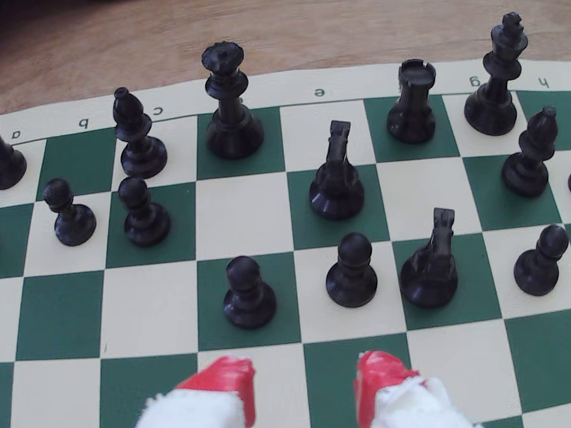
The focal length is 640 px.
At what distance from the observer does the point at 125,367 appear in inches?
8.75

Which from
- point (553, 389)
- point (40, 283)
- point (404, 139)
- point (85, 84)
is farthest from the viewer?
point (85, 84)

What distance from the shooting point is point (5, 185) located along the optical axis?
270 mm

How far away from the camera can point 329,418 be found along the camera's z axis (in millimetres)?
208

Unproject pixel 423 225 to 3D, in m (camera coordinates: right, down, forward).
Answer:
(0.054, 0.004, 0.248)

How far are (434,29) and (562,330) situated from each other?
171mm

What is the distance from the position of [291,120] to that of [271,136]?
0.041ft

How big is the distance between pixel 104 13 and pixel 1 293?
179 mm

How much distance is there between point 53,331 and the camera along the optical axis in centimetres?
23.1

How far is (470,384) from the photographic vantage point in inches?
8.32

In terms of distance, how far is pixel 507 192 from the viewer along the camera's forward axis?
0.26 meters

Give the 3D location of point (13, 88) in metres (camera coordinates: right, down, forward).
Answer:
(-0.147, -0.070, 0.311)

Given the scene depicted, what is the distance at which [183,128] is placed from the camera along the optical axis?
0.28 metres

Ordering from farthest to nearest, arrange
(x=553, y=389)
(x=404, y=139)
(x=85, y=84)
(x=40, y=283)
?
(x=85, y=84)
(x=404, y=139)
(x=40, y=283)
(x=553, y=389)

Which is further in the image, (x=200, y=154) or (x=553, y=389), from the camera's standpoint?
(x=200, y=154)

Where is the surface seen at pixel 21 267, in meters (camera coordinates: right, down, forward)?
(-0.111, 0.021, 0.248)

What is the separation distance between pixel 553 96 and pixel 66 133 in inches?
9.29

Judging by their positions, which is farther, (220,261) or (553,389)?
(220,261)

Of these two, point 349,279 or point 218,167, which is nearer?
point 349,279

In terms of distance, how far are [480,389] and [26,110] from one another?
0.25m

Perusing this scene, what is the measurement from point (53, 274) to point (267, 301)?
9.1cm

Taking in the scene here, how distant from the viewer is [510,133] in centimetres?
27.2

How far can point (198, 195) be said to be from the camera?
0.26m
